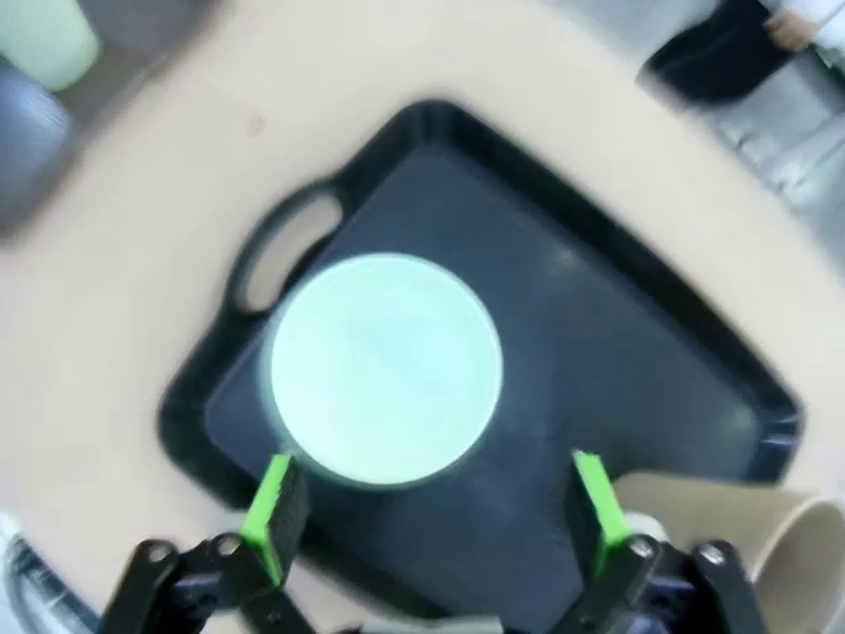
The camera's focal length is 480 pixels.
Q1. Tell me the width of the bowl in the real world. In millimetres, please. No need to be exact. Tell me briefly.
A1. About 116 mm, judging by the image.

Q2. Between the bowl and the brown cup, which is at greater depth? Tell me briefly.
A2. The bowl is farther.

